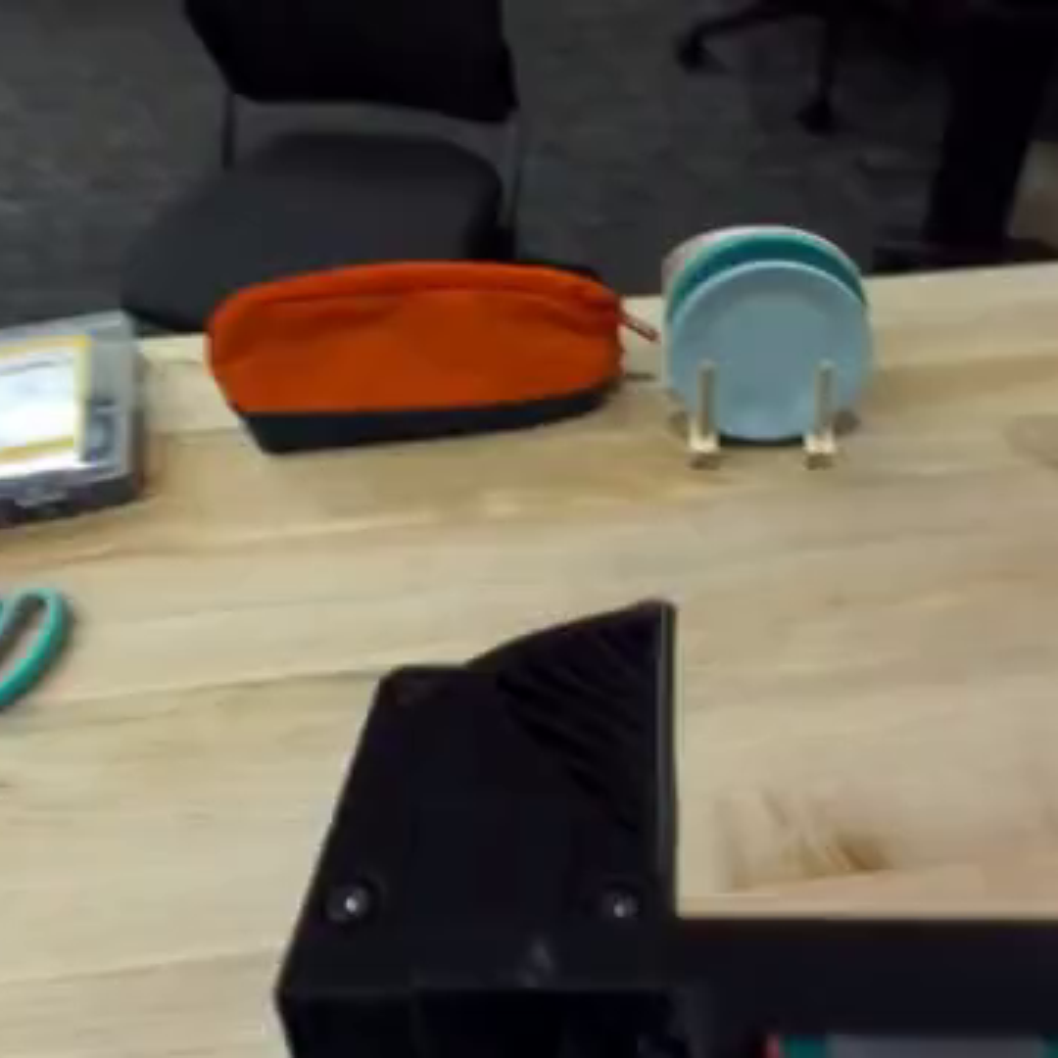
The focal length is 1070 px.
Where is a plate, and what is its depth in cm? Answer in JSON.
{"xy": [774, 318], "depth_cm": 57.9}
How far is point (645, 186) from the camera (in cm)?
227.9
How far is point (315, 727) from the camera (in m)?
0.533
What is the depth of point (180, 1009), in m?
0.455
